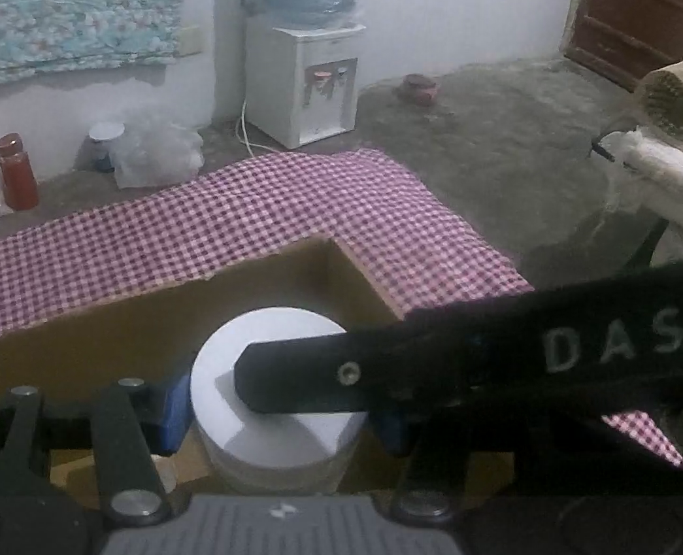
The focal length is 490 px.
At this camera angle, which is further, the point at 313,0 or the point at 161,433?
the point at 313,0

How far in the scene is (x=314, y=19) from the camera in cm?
117.1

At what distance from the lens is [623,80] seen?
2.303 metres

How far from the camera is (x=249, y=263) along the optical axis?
220mm

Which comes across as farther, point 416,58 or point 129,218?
point 416,58

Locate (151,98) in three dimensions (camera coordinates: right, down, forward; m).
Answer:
(-0.524, -0.501, 1.225)

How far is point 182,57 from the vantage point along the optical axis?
120.9 centimetres

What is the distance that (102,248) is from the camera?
1.190 feet

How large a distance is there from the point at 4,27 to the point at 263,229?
988 millimetres

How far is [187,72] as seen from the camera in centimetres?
124.8

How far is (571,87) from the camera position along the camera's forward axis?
7.012 feet

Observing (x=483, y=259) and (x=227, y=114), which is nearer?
(x=483, y=259)

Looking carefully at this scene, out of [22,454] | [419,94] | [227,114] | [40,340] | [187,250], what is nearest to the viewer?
[22,454]

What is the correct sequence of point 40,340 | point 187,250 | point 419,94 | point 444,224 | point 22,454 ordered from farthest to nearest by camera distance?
point 419,94 > point 444,224 > point 187,250 > point 40,340 > point 22,454

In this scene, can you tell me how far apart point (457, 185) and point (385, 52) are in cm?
63.0

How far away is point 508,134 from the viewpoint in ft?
5.370

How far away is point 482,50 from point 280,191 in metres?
1.969

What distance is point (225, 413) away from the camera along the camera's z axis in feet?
0.381

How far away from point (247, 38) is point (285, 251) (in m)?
1.260

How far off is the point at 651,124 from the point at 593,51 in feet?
7.827

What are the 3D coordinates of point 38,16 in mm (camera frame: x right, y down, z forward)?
(-699, -614, 859)

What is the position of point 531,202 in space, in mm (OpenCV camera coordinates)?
(568, -213, 1357)

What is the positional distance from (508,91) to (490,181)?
0.788m
